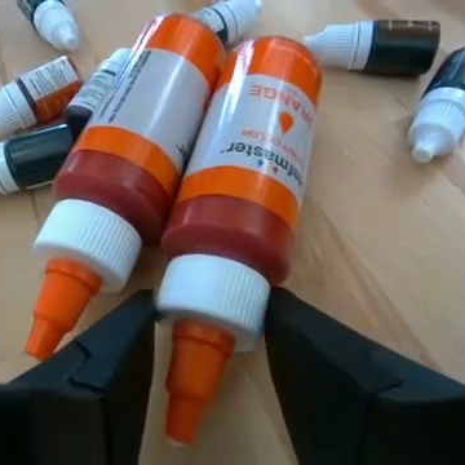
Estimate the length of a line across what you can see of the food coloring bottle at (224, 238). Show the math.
Real span: about 3.2 cm
Edges: (167, 226), (292, 253)
Apparent span = sqrt((292 - 167)^2 + (253 - 226)^2) = 128 px
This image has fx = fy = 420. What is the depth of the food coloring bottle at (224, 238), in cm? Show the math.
Depth = focal length * real span / apparent span = 420 * 3.2 / 128 = 10.5 cm
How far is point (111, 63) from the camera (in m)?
0.162
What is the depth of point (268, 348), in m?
0.100
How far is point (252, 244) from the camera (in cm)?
9.9
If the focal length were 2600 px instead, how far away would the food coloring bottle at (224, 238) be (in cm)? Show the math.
Depth = focal length * real span / apparent span = 2600 * 3.2 / 128 = 65.0 cm
